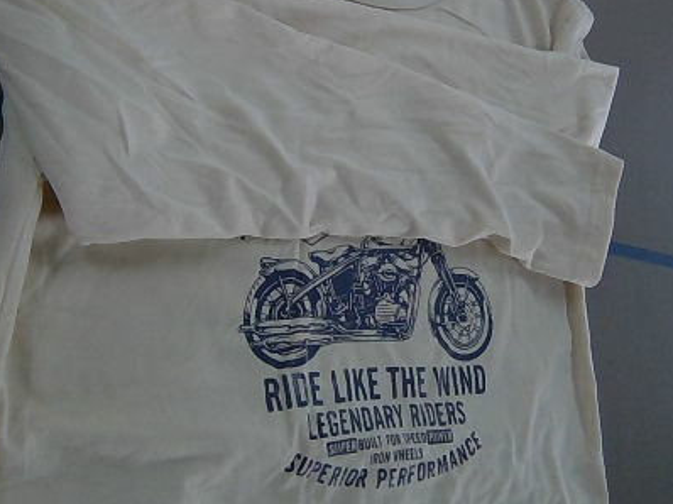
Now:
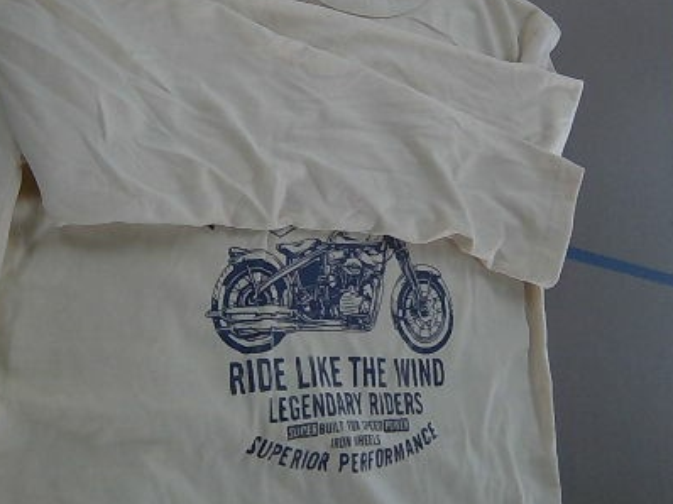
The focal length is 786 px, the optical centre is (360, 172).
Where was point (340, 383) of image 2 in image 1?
[379, 395]
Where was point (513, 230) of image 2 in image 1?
[552, 227]
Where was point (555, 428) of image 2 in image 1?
[601, 431]
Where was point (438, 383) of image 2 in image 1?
[480, 390]
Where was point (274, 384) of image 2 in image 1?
[311, 400]
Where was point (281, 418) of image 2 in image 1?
[320, 434]
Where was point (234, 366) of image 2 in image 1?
[269, 382]
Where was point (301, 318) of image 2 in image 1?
[336, 329]
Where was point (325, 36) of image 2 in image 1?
[351, 32]
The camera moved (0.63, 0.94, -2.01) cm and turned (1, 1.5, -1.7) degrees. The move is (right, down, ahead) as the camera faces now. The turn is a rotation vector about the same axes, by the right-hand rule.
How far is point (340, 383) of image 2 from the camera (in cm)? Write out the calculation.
Match in image 1: (379, 395)
Lens distortion: small
Without the rotation = (379, 395) rotated by (-1, -1.5, 1.7) degrees = (352, 410)
Shift in y = 410 − 383 = 27 px
Pixels from centre = 410 − 172 = 238 px
Depth = (focal length × move down − pixels from centre × move ahead) / shift = (786 × 0.94 − 238 × (-2.01)) / 27 = (738.84 − (-478.38)) / 27 = 1217.22 / 27 = 45.1 cm
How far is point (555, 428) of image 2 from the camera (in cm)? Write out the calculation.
Match in image 1: (601, 431)
Lens distortion: small
Without the rotation = (601, 431) rotated by (-1, -1.5, 1.7) degrees = (572, 451)
Shift in y = 451 − 428 = 23 px
Pixels from centre = 451 − 172 = 279 px
Depth = (focal length × move down − pixels from centre × move ahead) / shift = (786 × 0.94 − 279 × (-2.01)) / 23 = (738.84 − (-560.79)) / 23 = 1299.63 / 23 = 56.5 cm
